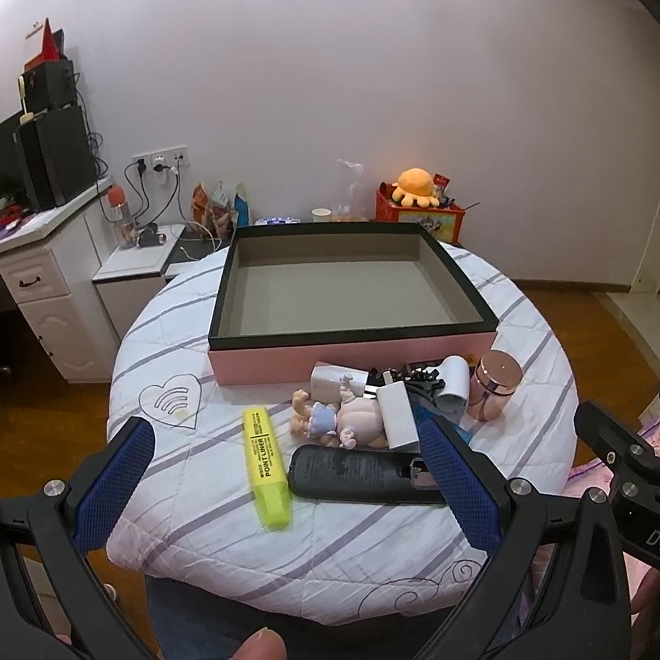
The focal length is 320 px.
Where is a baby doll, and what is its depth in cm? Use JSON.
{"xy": [348, 424], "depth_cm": 23.7}
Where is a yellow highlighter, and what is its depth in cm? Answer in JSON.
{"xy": [267, 475], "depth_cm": 21.9}
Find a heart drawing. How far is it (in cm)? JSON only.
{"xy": [172, 403], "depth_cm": 28.7}
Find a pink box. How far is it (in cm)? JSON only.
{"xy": [365, 295], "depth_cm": 40.0}
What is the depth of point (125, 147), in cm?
108.6
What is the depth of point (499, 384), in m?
0.222
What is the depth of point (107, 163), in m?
1.117
